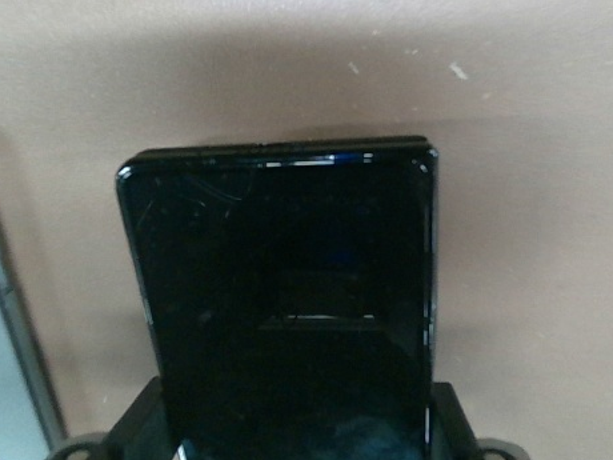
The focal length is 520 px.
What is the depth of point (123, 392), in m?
0.184
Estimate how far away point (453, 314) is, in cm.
17.0
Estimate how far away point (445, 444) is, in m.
0.119
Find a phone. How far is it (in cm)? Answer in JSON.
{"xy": [285, 256], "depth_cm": 11.9}
